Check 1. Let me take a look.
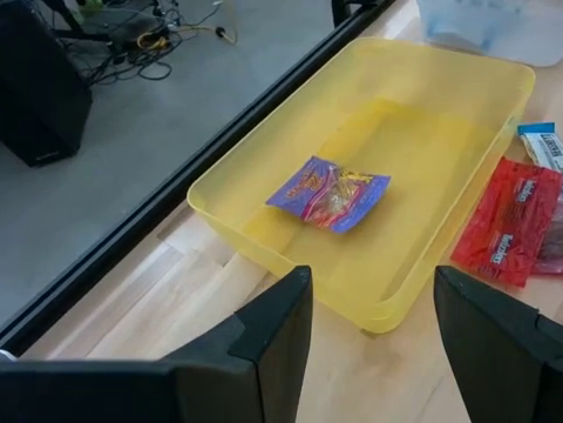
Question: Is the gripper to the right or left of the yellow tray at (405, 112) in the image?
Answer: left

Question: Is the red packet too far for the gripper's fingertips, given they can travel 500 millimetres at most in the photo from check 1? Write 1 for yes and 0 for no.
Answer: 0

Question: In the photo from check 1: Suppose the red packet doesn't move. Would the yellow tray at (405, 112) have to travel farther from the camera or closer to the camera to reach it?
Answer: closer

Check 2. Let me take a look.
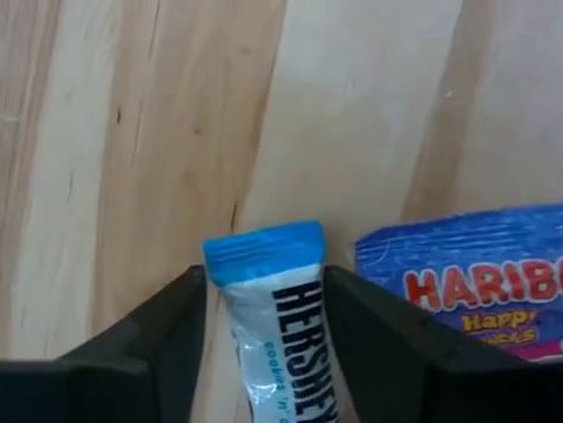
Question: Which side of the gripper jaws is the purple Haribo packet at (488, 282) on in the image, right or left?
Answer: right

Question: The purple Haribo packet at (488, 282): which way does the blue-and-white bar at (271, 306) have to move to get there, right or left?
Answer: right

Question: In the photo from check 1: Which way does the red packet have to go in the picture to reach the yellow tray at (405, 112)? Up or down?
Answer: up

